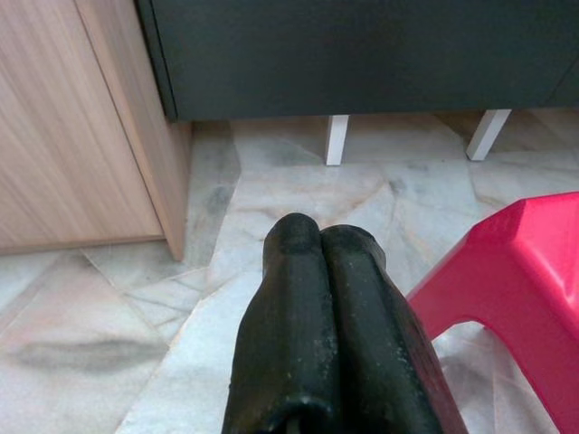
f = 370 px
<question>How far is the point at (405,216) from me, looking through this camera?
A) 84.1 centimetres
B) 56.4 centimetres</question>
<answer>A</answer>
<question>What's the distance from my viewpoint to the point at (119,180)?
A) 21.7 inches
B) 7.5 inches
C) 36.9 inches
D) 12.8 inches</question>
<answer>A</answer>
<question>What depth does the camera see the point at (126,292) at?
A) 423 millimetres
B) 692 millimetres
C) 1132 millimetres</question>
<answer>B</answer>
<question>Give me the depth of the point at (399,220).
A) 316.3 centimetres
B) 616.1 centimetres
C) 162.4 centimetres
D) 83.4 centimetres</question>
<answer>D</answer>
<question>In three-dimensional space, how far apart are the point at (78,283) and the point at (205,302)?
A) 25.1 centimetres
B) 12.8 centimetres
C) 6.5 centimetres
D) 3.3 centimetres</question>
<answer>A</answer>
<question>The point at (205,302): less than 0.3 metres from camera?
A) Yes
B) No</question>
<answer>B</answer>
